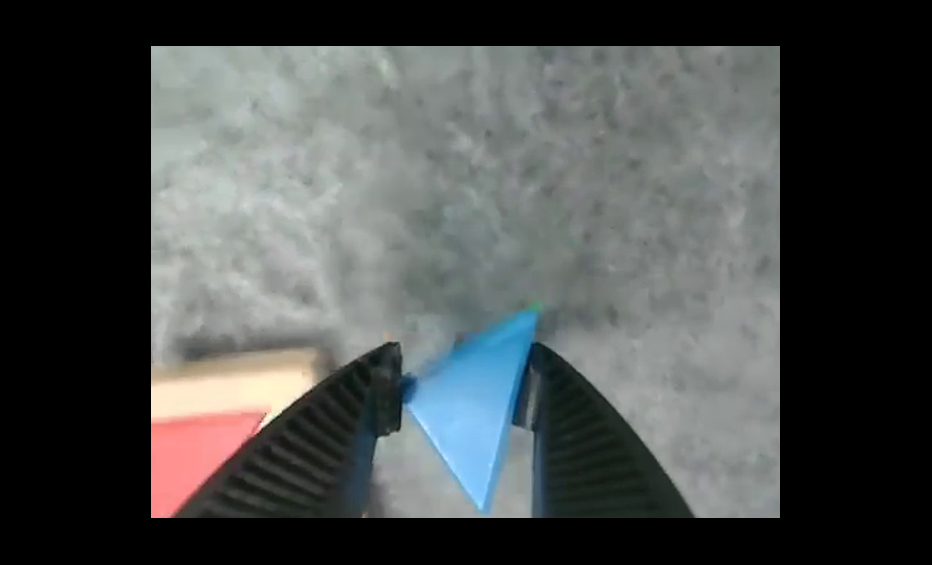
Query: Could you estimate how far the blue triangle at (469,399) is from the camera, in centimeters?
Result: 11.8 centimetres
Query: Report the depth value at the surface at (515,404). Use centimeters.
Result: 12.0 centimetres
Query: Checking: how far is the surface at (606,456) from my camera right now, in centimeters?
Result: 9.5 centimetres
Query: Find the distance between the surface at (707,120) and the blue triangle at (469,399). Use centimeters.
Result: 7.0 centimetres
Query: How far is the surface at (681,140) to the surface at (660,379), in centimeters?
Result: 5.3 centimetres
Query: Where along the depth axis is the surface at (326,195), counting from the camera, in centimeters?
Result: 11.5 centimetres
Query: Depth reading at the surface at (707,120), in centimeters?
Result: 10.9 centimetres
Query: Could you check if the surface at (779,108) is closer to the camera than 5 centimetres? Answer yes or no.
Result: no
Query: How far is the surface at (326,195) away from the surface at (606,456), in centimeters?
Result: 7.1 centimetres
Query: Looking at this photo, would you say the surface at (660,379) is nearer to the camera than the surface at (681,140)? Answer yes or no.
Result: no
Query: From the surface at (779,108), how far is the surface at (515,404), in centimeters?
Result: 7.5 centimetres
